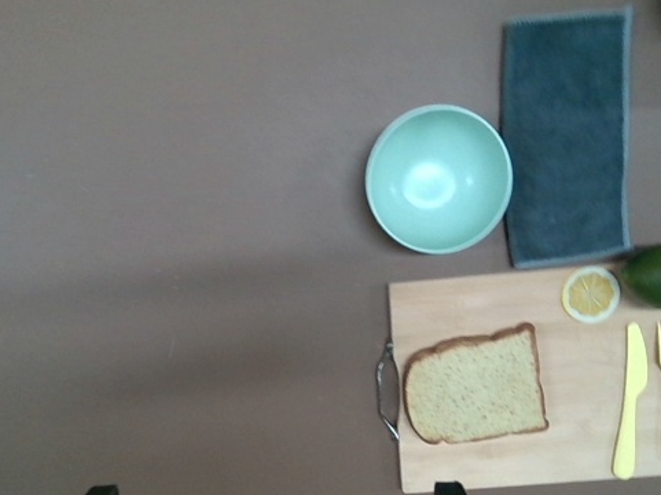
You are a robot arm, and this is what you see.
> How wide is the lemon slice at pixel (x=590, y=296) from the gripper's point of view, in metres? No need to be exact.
0.06 metres
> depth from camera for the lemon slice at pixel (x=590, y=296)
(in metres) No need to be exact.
0.54 metres
